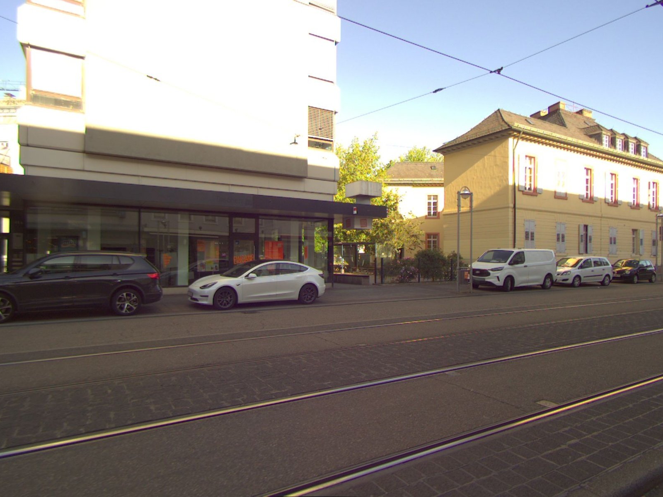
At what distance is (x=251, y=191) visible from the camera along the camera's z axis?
1516 cm

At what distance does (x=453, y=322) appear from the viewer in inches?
334

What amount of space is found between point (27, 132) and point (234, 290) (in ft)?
27.9

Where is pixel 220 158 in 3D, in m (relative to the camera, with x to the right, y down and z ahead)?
(-4.43, -3.43, 16.10)

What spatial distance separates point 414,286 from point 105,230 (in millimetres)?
13716

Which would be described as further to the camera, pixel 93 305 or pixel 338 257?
pixel 338 257

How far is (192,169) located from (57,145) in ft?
14.6

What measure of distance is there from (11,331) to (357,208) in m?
12.8

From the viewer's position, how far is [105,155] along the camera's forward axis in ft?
46.7

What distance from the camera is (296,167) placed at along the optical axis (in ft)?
58.8

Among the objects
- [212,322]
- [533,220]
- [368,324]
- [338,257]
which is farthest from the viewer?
[338,257]

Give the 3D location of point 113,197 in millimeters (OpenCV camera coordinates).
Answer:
(-7250, -1612, 13306)

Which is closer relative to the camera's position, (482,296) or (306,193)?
(482,296)

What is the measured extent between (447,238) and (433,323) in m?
22.5

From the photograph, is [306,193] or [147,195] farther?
[306,193]

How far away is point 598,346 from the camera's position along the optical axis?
643cm

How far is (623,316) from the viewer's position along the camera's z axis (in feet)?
31.1

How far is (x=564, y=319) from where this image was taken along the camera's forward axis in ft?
29.2

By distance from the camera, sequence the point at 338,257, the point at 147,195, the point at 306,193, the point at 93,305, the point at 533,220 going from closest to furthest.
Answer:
the point at 93,305
the point at 147,195
the point at 306,193
the point at 533,220
the point at 338,257

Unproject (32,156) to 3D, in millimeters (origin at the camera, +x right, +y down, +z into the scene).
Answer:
(-9819, -2889, 13043)

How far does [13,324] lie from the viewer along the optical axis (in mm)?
8655

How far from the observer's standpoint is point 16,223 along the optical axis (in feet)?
51.4

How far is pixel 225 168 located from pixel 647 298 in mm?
15390
